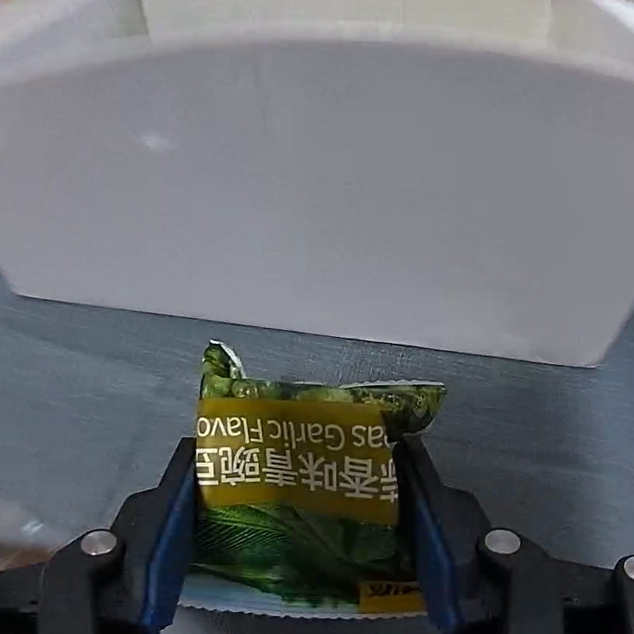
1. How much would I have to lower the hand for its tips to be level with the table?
0.030 m
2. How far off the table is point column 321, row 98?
0.102 m
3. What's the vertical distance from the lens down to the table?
0.153 m
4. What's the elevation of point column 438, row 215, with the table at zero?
0.067 m
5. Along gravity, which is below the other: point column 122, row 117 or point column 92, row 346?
Point column 92, row 346
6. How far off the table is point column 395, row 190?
0.074 m
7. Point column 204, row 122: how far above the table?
0.095 m
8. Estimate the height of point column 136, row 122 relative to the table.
0.096 m
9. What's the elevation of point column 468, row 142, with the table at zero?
0.092 m
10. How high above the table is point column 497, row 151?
0.091 m
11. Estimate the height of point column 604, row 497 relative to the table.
0.000 m
